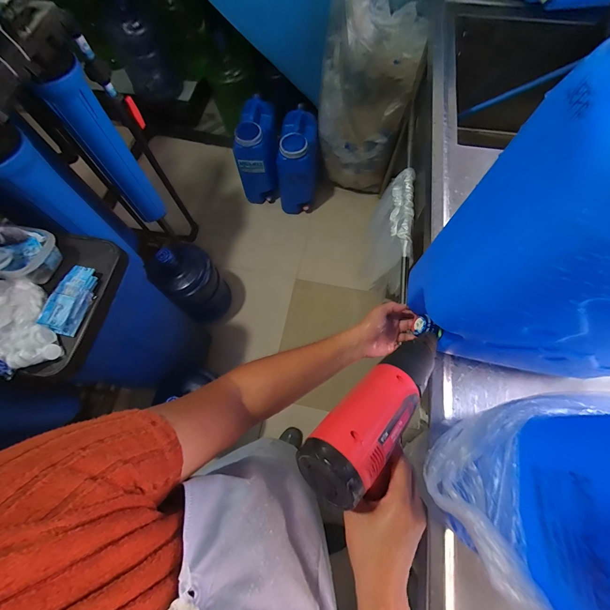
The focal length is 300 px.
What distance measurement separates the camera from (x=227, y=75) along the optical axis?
152.3 cm

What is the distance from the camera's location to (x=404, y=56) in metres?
1.036

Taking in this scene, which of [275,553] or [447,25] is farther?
[447,25]

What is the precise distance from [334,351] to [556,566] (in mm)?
306

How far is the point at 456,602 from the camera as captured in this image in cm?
40.6

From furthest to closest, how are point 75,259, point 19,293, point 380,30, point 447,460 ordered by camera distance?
point 380,30 > point 75,259 > point 19,293 > point 447,460

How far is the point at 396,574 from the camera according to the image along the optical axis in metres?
0.278

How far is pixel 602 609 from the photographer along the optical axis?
0.655 ft

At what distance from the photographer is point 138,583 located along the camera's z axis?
176 mm

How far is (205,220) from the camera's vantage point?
1.762 metres

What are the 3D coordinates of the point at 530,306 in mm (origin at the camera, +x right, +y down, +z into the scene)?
(220, 1, 290)

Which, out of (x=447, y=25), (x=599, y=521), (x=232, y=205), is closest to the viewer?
(x=599, y=521)

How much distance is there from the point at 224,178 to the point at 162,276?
37.45 inches

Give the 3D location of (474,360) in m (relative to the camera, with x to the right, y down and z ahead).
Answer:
(0.295, 0.097, 0.518)

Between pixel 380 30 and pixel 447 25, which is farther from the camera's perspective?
pixel 380 30

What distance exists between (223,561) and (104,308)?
1.973ft

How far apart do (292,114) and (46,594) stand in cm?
157.3

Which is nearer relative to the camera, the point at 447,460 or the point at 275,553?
the point at 275,553

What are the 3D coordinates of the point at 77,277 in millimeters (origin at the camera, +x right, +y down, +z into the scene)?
(-490, -60, 641)

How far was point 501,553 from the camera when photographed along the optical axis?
26.1 centimetres

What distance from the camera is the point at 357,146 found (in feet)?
4.544

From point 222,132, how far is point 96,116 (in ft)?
4.290

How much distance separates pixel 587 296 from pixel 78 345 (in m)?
0.815
